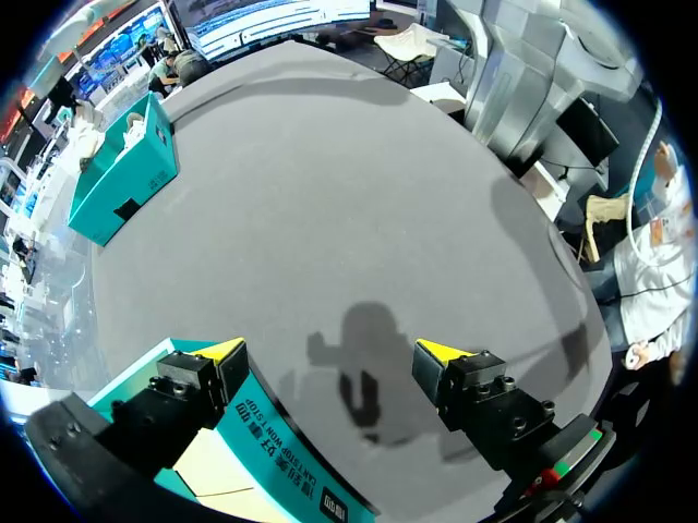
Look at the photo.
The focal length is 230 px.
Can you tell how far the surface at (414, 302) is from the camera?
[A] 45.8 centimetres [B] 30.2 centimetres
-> [B]
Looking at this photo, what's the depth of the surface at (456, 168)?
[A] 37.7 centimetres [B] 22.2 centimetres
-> [A]
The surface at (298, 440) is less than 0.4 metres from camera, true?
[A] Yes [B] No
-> [A]
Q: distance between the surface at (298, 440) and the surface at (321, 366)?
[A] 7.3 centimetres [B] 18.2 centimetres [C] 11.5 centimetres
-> [C]
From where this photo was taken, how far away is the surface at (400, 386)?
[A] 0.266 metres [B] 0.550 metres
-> [A]
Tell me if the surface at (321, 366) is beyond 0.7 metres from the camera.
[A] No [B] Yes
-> [A]
